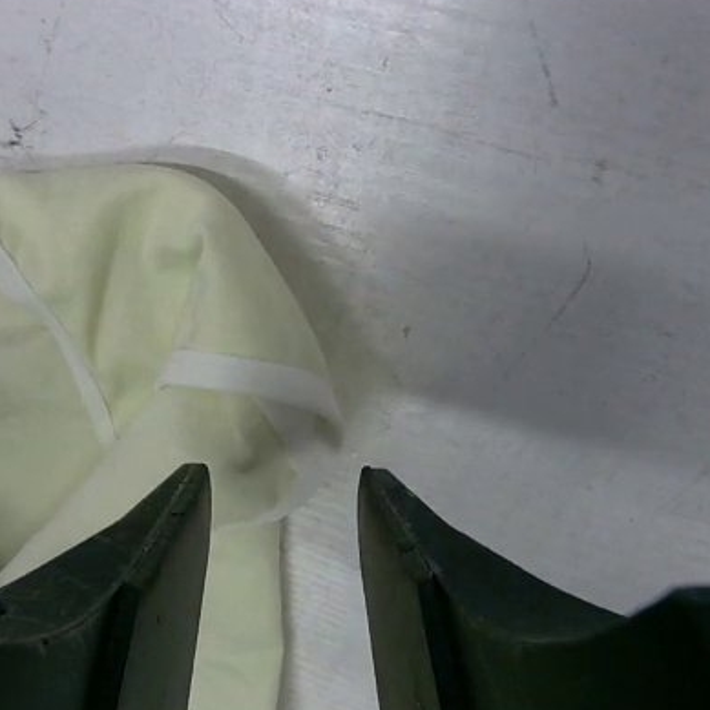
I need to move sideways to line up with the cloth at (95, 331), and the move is 1.8 in left.
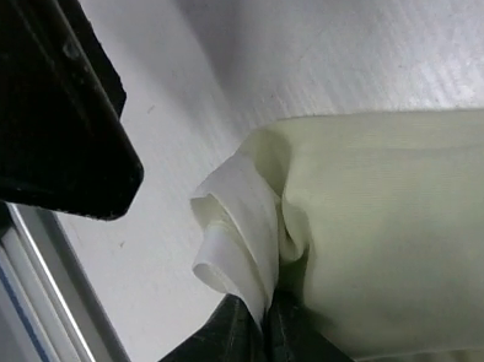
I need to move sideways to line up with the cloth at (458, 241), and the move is 1.9 in right.
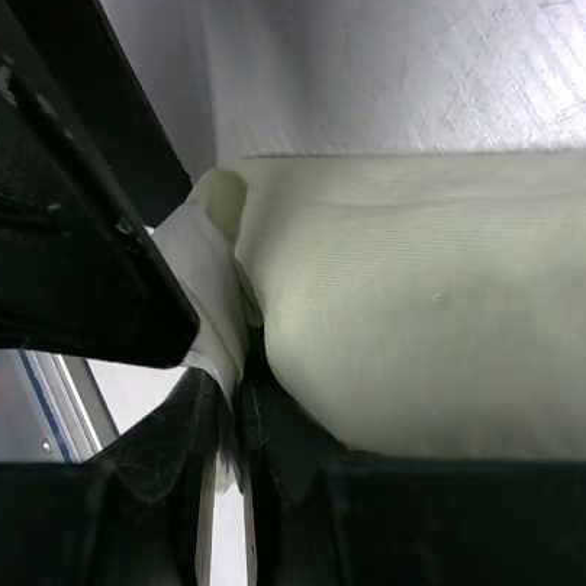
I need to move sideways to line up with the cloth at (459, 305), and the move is 1.6 in right.
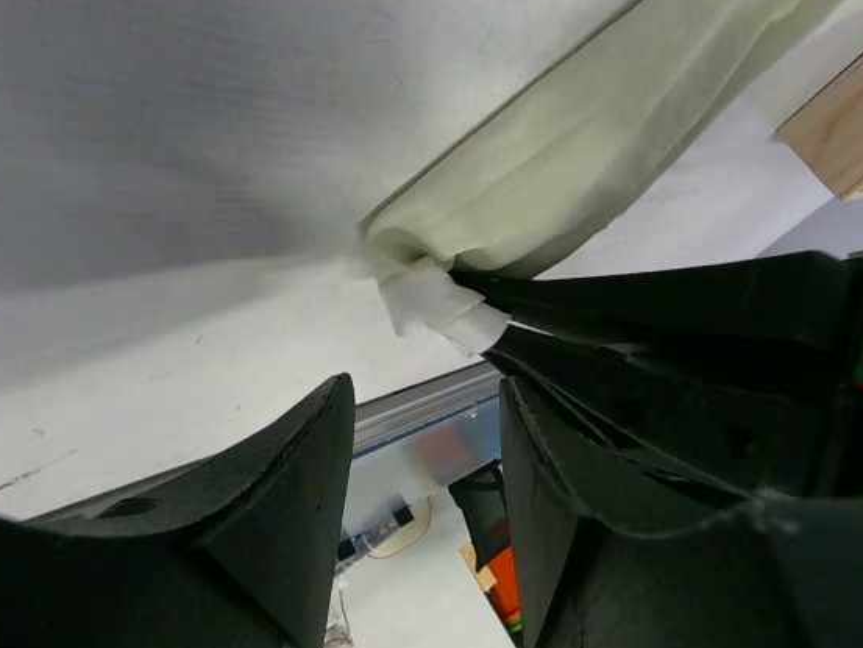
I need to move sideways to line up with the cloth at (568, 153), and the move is 1.5 in right.
